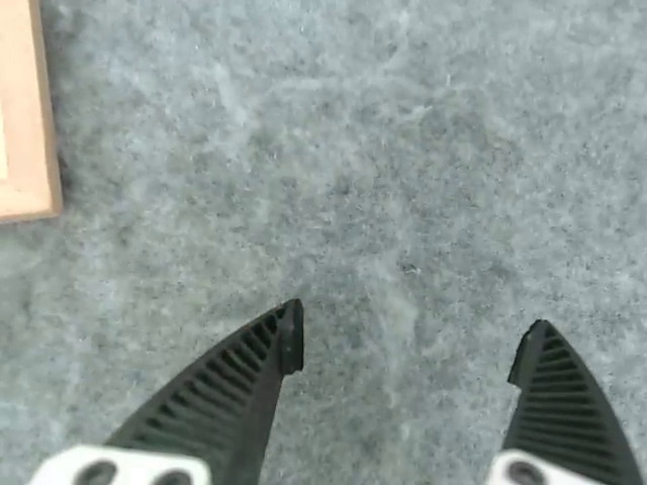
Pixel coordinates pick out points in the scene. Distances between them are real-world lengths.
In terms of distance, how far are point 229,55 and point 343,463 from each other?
0.444 feet

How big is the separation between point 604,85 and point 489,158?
0.216 ft

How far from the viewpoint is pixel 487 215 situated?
16.7 centimetres

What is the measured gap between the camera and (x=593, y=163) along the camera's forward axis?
183mm

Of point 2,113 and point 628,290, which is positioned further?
point 628,290

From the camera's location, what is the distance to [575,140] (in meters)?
0.182

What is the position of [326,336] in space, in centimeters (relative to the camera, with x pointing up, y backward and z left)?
(-3.0, -14.5, 0.2)

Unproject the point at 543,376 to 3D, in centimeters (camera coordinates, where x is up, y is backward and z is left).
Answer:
(-3.0, -10.2, -4.7)

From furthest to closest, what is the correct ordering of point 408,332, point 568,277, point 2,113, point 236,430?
point 568,277
point 408,332
point 2,113
point 236,430

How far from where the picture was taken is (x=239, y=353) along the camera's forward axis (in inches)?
4.17

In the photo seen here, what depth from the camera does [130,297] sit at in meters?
0.133

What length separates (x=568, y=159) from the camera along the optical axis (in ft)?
0.591

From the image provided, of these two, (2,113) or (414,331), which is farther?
(414,331)

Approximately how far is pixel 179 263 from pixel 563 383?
10.6 cm

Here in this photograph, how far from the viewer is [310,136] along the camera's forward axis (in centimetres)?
15.2

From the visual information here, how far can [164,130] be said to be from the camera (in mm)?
141

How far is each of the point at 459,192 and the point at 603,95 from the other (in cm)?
8.1

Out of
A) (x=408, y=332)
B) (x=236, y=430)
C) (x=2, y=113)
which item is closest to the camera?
(x=236, y=430)

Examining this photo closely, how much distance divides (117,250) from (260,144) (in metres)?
0.054

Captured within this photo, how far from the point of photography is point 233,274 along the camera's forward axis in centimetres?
14.1

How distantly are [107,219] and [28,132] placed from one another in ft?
0.097

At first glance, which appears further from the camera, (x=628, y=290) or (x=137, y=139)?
(x=628, y=290)

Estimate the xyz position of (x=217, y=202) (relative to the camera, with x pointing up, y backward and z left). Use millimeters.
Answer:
(13, -142, 36)
